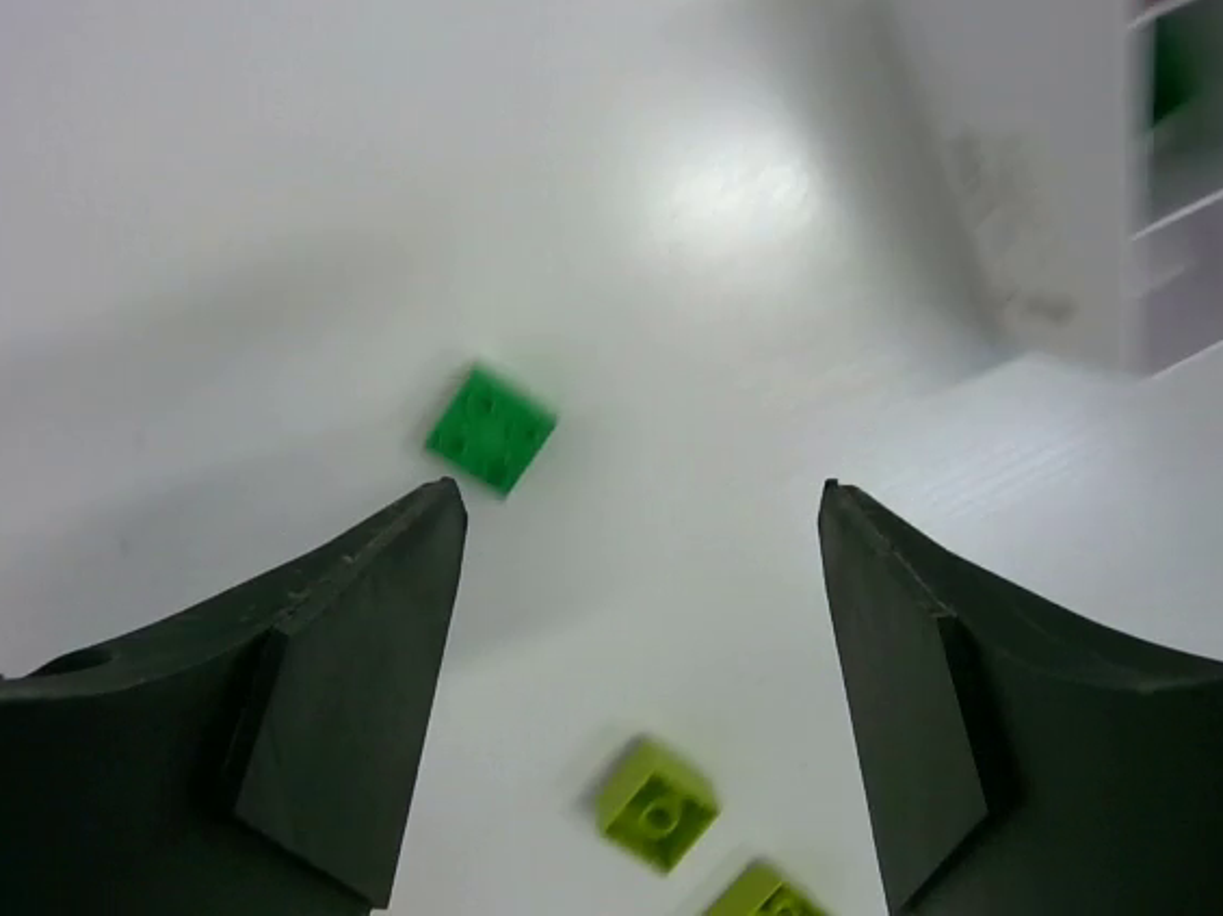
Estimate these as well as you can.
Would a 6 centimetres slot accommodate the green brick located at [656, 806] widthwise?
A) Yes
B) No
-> A
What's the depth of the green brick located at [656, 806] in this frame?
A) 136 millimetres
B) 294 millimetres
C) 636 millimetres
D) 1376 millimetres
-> B
